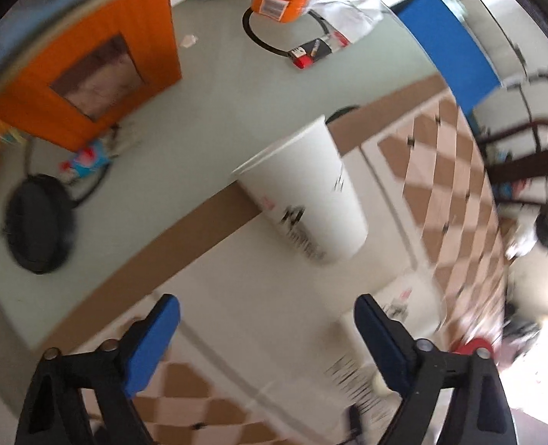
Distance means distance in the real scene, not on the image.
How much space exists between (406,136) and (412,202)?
77 mm

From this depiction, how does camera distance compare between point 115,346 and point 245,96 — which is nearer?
point 115,346

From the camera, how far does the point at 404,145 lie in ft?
0.756

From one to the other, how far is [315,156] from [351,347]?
0.680 ft

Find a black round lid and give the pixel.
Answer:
[39,222]

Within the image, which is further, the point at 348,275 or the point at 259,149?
the point at 348,275

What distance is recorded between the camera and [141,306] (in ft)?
0.554

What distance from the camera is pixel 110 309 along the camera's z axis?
6.33 inches

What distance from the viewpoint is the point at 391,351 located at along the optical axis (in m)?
0.069

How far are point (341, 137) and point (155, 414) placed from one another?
1.159 ft

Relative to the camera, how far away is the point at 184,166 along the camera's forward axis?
0.176 metres

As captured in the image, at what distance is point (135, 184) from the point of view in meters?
0.166

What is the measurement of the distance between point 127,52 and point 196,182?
0.115 meters

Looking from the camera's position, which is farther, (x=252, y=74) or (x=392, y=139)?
(x=392, y=139)

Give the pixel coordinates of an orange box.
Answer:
(83, 58)

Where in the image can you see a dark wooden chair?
(525, 161)

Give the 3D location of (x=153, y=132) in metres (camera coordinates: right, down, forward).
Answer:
(-0.100, -0.076, 0.168)

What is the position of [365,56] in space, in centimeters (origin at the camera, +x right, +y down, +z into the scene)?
(11.1, -20.0, 21.7)

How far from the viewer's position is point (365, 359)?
6.61 inches

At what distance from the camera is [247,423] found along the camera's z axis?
0.197 meters
